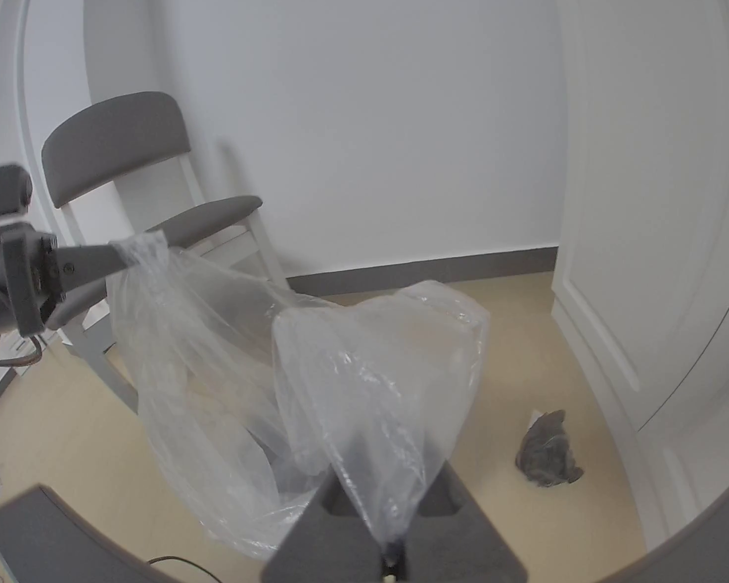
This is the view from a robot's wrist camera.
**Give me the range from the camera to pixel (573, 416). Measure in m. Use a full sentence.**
Pixel (573, 416) appears at a camera distance of 0.365 m.

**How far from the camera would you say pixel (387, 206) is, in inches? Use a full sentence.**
The camera is separated from pixel (387, 206) by 28.0 in.

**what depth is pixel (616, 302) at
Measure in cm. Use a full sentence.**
From the viewpoint of this photo, pixel (616, 302) is 29.4 cm away.

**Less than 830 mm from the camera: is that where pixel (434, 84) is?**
Yes.

